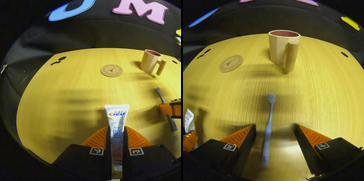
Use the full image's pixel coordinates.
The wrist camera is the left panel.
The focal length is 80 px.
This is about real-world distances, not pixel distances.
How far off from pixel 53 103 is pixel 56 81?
115mm

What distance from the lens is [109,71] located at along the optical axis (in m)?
0.300

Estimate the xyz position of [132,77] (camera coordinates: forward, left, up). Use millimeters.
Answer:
(268, -152, 60)

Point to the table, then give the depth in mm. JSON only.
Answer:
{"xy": [70, 100], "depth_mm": 237}

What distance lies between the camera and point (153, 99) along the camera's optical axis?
0.189 metres

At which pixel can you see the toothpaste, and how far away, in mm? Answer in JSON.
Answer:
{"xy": [116, 125], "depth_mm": 122}

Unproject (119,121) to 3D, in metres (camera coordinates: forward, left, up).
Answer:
(0.122, -0.046, -0.061)

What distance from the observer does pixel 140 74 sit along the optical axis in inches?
10.73

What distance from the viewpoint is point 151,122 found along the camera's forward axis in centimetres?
14.7

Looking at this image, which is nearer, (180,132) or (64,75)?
(180,132)

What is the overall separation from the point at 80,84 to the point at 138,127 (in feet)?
0.756

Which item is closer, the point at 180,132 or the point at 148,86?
the point at 180,132

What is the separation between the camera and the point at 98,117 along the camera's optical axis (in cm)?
18.8

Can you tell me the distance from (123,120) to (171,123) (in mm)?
167

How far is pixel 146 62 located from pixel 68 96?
0.325m

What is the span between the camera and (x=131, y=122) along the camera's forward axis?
161mm

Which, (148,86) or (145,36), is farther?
(145,36)

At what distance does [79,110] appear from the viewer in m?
0.210

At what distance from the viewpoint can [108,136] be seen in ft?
0.331
